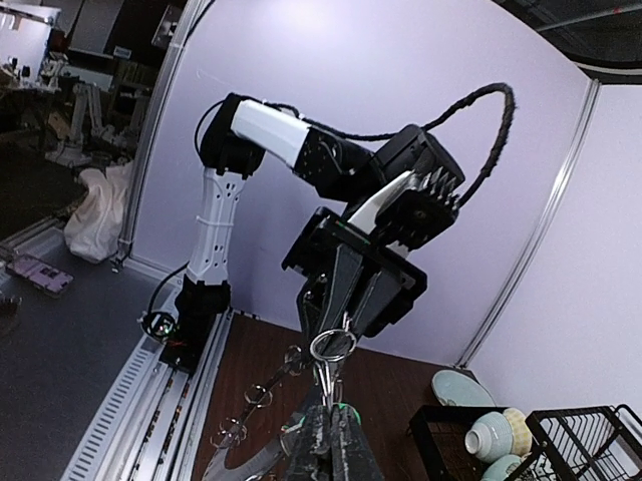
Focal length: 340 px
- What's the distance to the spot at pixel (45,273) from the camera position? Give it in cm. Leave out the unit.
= 54.3
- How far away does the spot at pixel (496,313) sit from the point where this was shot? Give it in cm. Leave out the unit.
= 89.3
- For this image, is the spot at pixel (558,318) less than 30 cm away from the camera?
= no
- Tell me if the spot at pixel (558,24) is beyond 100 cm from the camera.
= yes
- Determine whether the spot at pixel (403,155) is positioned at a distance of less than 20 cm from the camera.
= no
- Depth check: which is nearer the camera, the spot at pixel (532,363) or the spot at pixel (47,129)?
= spot at pixel (532,363)
